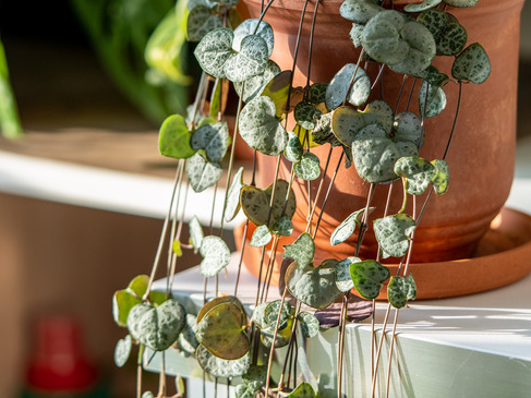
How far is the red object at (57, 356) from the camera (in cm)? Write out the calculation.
Endpoints: (61, 316), (62, 397)
Real span ≈ 5.6 cm
Span in pixels = √((62 − 61)² + (397 − 316)²) = 81 px
Focal length ≈ 2050 px
Depth = focal length × real span / span in pixels = 2050 × 5.6 / 81 = 141.7 cm
